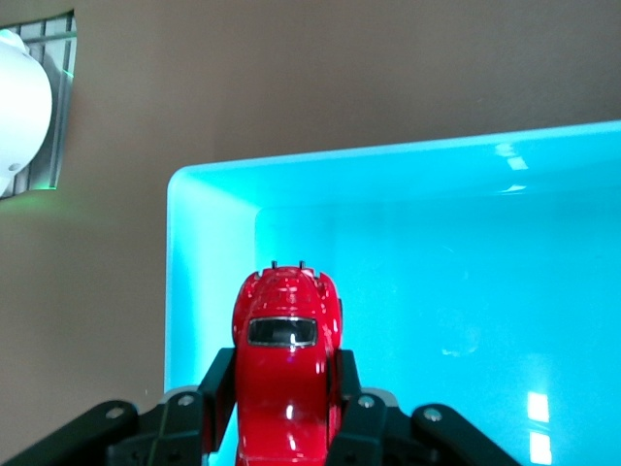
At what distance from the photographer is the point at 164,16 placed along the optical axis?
1.114 ft

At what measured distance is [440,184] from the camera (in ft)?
0.779

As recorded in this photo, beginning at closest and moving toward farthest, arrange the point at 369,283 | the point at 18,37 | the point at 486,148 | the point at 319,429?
the point at 319,429 < the point at 486,148 < the point at 369,283 < the point at 18,37

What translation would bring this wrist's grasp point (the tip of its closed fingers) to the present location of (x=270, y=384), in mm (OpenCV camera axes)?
(-5, -5, -27)

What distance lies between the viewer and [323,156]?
20.2 cm

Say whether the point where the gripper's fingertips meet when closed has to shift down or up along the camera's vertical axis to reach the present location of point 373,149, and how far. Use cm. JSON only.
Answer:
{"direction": "up", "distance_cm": 10.3}

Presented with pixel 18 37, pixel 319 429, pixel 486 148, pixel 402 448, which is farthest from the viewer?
pixel 18 37

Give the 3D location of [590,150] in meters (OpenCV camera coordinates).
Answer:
(0.136, -0.041, 0.182)

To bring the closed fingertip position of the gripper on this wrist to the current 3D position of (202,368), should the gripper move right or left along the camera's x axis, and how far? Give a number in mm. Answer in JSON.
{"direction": "left", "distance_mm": 60}

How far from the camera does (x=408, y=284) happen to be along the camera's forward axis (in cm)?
26.2

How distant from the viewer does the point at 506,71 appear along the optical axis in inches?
9.89

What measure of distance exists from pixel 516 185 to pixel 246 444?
214mm

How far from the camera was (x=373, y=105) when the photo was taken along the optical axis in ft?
0.909

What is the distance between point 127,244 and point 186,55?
0.577 feet

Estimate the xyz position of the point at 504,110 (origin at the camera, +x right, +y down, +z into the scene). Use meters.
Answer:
(0.128, -0.083, 0.250)

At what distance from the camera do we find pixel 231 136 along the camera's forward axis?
12.22 inches

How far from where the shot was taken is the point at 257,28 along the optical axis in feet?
1.016

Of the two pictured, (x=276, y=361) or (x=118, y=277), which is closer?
(x=276, y=361)

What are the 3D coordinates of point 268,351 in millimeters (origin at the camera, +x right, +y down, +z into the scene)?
(-16, 43, 138)

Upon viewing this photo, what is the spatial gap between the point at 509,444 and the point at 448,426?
18.7 centimetres

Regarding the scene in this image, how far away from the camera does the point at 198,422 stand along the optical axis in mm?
105

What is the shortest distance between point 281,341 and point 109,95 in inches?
13.04

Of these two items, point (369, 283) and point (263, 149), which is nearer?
point (369, 283)

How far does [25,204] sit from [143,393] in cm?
23.3

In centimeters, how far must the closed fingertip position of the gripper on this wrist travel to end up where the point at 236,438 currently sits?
7.5

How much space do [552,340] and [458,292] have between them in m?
0.063
